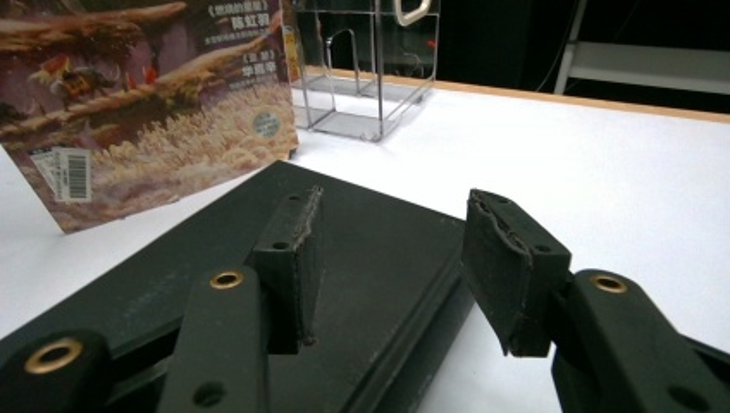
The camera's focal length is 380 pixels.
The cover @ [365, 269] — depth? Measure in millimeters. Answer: 169
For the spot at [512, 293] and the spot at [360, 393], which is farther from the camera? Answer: spot at [360, 393]
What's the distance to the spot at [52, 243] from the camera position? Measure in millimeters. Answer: 258
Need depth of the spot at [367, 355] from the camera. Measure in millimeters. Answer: 135
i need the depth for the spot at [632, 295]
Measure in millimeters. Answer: 67
